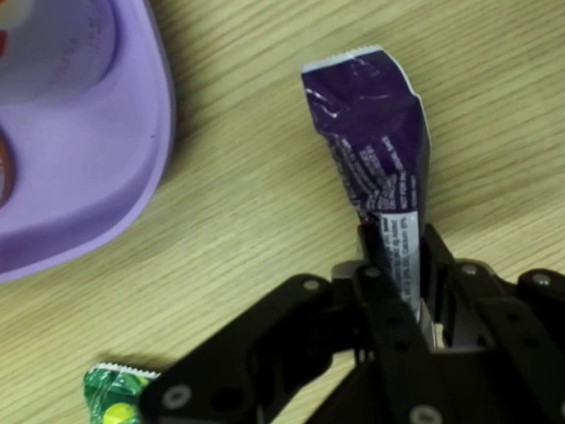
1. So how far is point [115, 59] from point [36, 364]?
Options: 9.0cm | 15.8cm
15.8cm
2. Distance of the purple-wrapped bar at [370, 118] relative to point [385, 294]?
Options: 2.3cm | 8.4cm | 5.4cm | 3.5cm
5.4cm
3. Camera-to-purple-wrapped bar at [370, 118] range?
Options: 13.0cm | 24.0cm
13.0cm
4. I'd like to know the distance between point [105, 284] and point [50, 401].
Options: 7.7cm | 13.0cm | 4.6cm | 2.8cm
7.7cm
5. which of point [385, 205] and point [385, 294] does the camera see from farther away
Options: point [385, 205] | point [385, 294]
point [385, 205]
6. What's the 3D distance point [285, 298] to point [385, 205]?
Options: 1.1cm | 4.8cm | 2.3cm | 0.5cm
4.8cm
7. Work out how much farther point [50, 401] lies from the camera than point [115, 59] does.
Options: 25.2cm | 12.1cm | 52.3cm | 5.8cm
5.8cm
